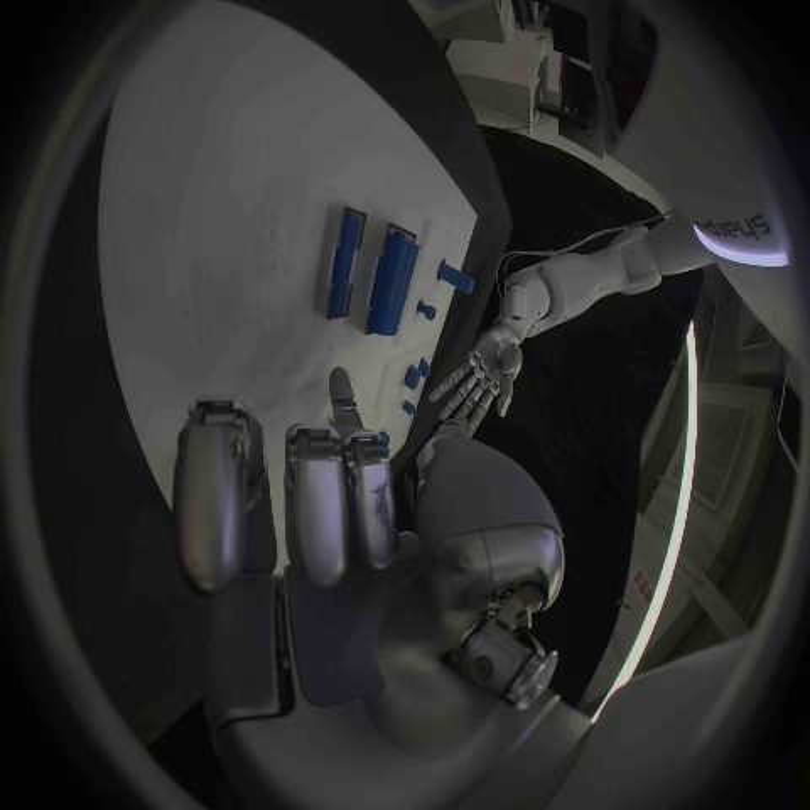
Width-wise, the block comes in at 2.7 centimeters.
Ranking the bar and the block by depth, the farther comes out as the block.
